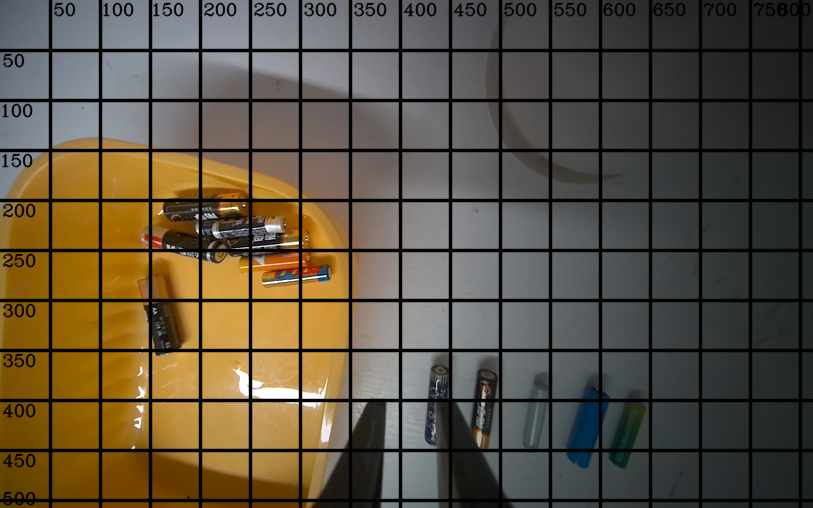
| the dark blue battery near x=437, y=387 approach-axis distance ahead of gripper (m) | 0.068 |
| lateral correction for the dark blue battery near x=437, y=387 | right |
